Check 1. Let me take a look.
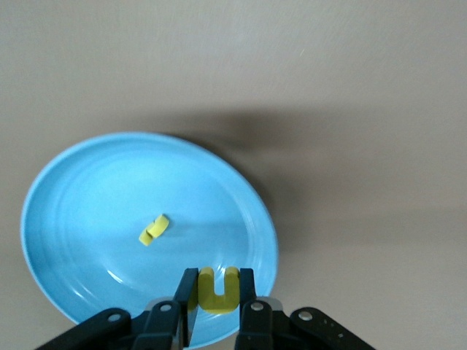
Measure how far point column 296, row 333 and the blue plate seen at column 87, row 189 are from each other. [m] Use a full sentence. The straight-line distance between point column 296, row 333 and the blue plate seen at column 87, row 189 is 0.182 m.
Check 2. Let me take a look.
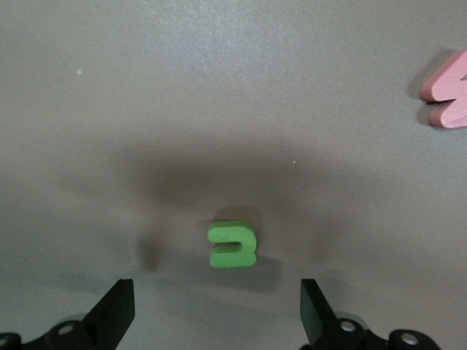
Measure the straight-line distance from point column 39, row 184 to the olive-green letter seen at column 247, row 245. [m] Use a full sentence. The real-world distance between point column 39, row 184 and the olive-green letter seen at column 247, row 245 is approximately 0.108 m.
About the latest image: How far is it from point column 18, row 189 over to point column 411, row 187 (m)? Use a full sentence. Going straight from point column 18, row 189 to point column 411, row 187 covers 0.199 m.
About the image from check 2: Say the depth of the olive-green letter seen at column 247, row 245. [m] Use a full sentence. The olive-green letter seen at column 247, row 245 appears at a camera distance of 0.145 m.
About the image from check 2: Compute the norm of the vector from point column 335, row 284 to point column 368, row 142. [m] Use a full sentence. The 3D distance between point column 335, row 284 and point column 368, row 142 comes to 0.082 m.
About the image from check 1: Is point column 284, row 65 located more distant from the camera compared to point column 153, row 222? Nope.
